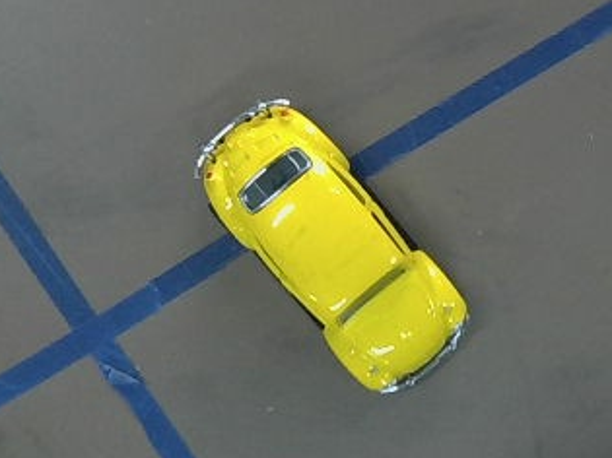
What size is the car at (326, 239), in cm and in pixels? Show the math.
Physical span ≈ 11.3 cm
Opposite edges: (227, 123), (434, 365)
Apparent span = √((434 - 227)² + (365 - 123)²) = 318 px
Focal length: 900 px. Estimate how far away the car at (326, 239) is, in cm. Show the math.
Distance from the camera = focal length · physical span / apparent span = 900 · 11.3 / 318 = 32.0 cm
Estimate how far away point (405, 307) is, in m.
0.308
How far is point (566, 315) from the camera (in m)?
0.345
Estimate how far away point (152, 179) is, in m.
0.319
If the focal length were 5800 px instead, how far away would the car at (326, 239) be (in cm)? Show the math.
Distance from the camera = focal length · physical span / apparent span = 5800 · 11.3 / 318 = 206.1 cm
